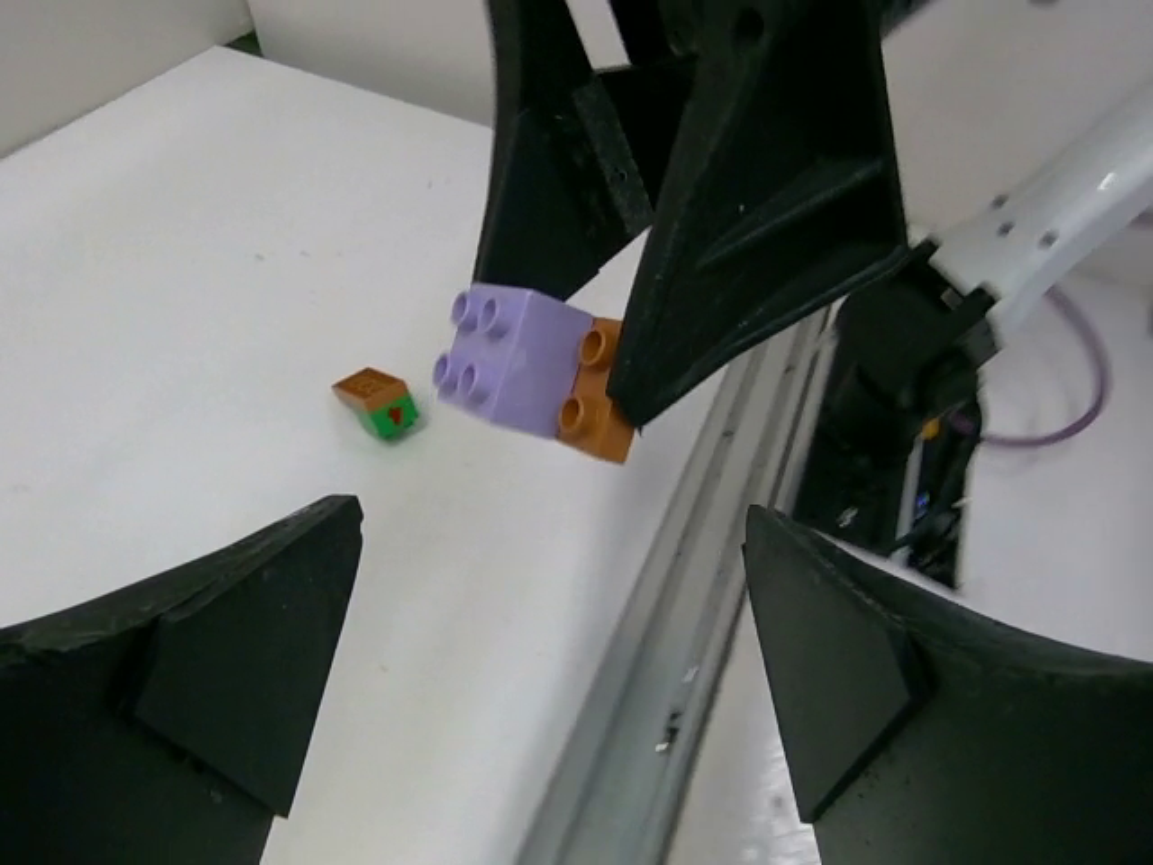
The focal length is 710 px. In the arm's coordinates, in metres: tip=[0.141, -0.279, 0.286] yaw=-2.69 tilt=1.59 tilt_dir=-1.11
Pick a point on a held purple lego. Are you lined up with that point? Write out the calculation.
Held purple lego: at (516, 361)
Going straight down, the gripper lands at: (506, 821)
Gap right in the image ≈ -0.009 m
Gap up in the image ≈ 0.033 m
Image right, in the arm's axes = (cos(yaw), sin(yaw)) = (cos(-2.69), sin(-2.69)) = (-0.900, -0.436)
Image up, in the arm's axes = (-sin(yaw), cos(yaw)) = (0.436, -0.900)
Move = gap right · image right + gap up · image up = -0.009 · (-0.900, -0.436) + 0.033 · (0.436, -0.900) = (0.022, -0.026) m
Target = tip + move = (0.141, -0.279) + (0.022, -0.026) = (0.163, -0.305) m
Length of the move = √(0.022² + (-0.026)²) = 0.034 m
Lined up (within 0.02 m)? 0.034 ≥ 0.02, so no
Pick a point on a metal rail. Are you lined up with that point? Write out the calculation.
Metal rail: at (676, 595)
Going straight down, the gripper lands at: (506, 821)
Gap right in the image ≈ 0.097 m
Gap up in the image ≈ 0.134 m
Image right, in the arm's axes = (cos(yaw), sin(yaw)) = (cos(-2.69), sin(-2.69)) = (-0.900, -0.436)
Image up, in the arm's axes = (-sin(yaw), cos(yaw)) = (0.436, -0.900)
Move = gap right · image right + gap up · image up = 0.097 · (-0.900, -0.436) + 0.134 · (0.436, -0.900) = (-0.029, -0.163) m
Target = tip + move = (0.141, -0.279) + (-0.029, -0.163) = (0.112, -0.442) m
Length of the move = √((-0.029)² + (-0.163)²) = 0.166 m
Lined up (within 0.02 m)? 0.166 ≥ 0.02, so no
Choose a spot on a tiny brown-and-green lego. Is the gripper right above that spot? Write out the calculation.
Tiny brown-and-green lego: at (379, 402)
Going straight down, the gripper lands at: (506, 821)
Gap right in the image ≈ -0.103 m
Gap up in the image ≈ 0.236 m
Image right, in the arm's axes = (cos(yaw), sin(yaw)) = (cos(-2.69), sin(-2.69)) = (-0.900, -0.436)
Image up, in the arm's axes = (-sin(yaw), cos(yaw)) = (0.436, -0.900)
Move = gap right · image right + gap up · image up = -0.103 · (-0.900, -0.436) + 0.236 · (0.436, -0.900) = (0.196, -0.167) m
Target = tip + move = (0.141, -0.279) + (0.196, -0.167) = (0.337, -0.446) m
Length of the move = √(0.196² + (-0.167)²) = 0.257 m
Lined up (within 0.02 m)? 0.257 ≥ 0.02, so no
